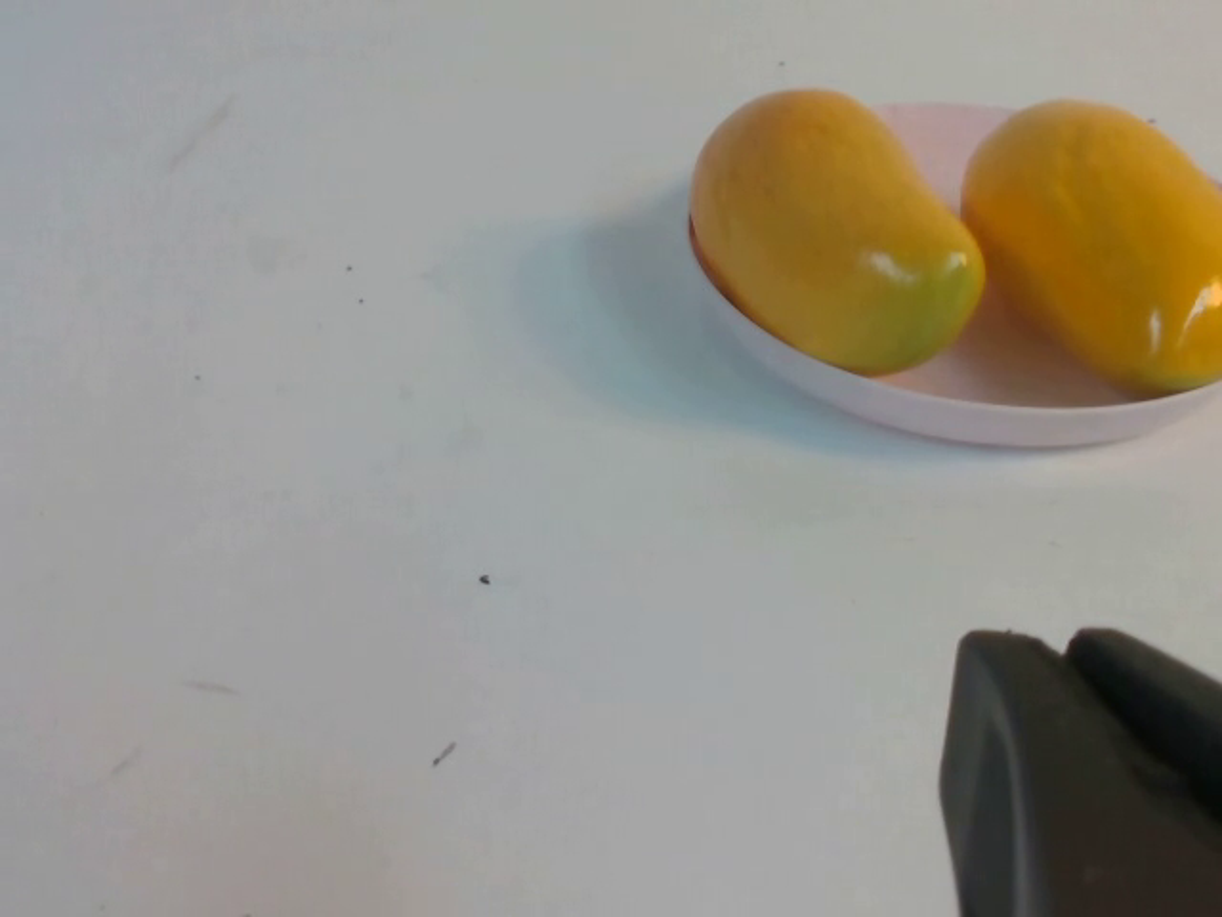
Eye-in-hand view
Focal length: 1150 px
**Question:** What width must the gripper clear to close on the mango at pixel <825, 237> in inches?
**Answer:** Side to side, the width of the mango at pixel <825, 237> is about 2 in.

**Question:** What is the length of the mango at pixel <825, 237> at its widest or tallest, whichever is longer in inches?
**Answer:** The span of the mango at pixel <825, 237> along its longest direction is 4 in.

